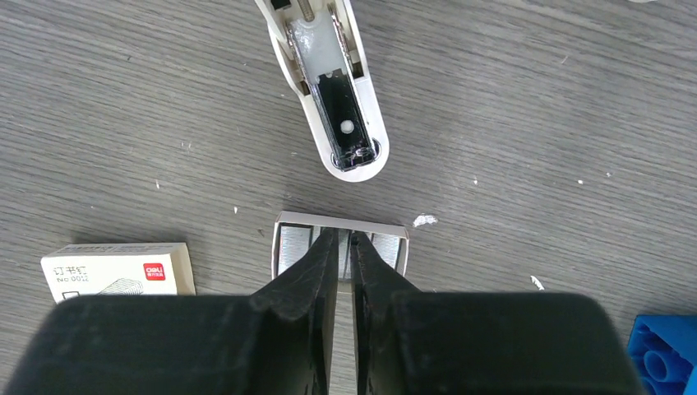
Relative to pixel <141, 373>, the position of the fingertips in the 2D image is higher.
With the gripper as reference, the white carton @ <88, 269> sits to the left.
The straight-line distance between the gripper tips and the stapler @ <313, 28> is 81 millimetres.
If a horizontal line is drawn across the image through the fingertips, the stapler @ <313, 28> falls above it.
